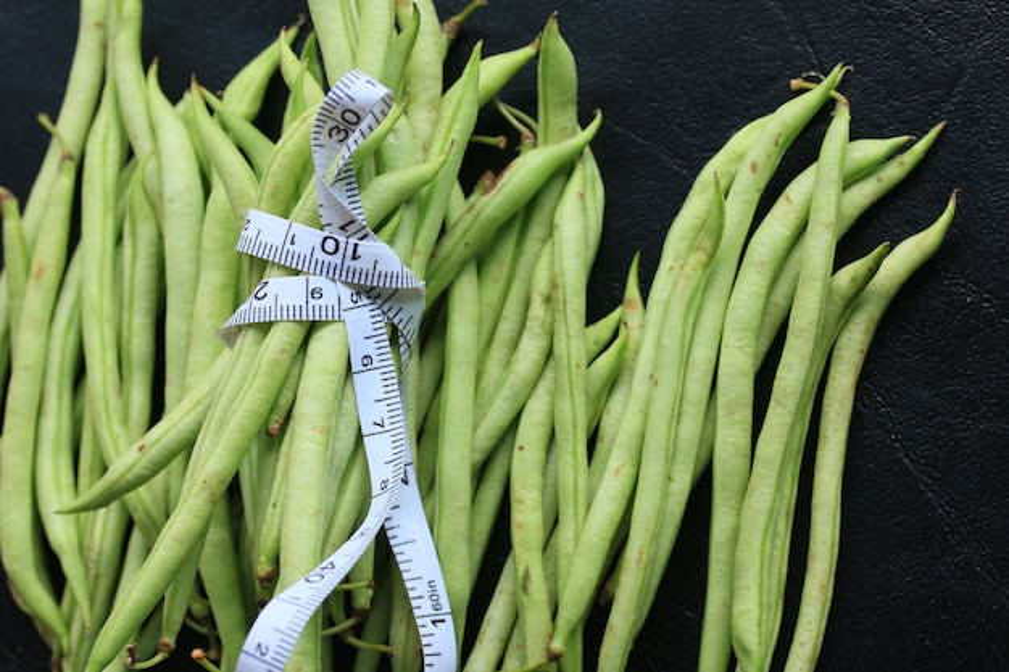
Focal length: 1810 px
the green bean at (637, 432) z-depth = 34 centimeters
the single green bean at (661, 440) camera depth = 34 centimeters
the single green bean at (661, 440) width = 1 centimeter
